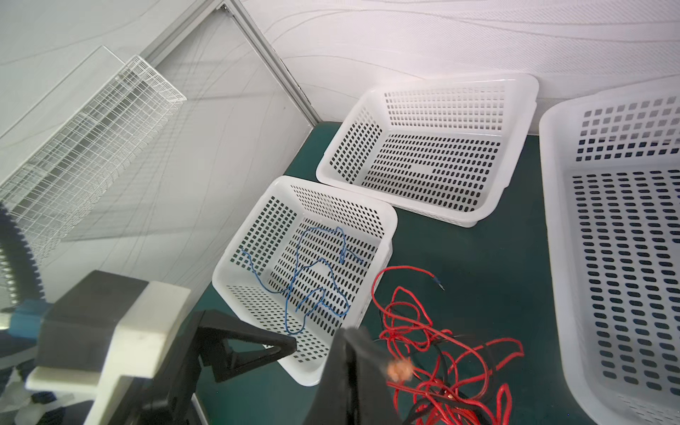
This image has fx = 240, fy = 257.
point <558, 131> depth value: 33 centimeters
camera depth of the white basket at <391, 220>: 36 centimeters
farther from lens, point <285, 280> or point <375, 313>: point <285, 280>
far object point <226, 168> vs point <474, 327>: point <226, 168>
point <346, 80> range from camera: 61 centimeters
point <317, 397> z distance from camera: 6 centimeters
